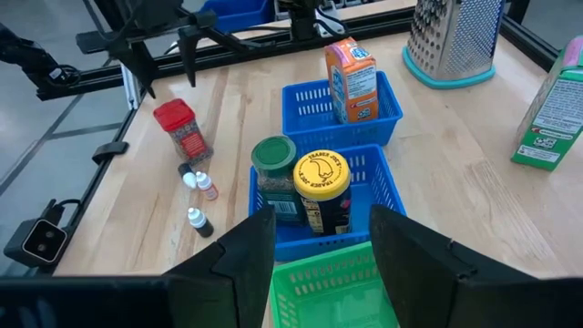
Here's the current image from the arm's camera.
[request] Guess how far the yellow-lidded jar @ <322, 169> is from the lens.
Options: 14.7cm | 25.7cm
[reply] 25.7cm
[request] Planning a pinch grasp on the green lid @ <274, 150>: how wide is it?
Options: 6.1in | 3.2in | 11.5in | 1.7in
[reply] 1.7in
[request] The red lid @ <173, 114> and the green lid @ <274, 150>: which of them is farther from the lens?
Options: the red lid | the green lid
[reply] the red lid
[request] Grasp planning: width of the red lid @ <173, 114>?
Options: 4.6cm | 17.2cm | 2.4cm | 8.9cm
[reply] 4.6cm
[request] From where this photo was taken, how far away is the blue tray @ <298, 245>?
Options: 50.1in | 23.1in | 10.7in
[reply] 10.7in
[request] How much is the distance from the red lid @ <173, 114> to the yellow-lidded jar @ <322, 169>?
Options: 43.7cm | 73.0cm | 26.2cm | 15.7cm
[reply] 26.2cm
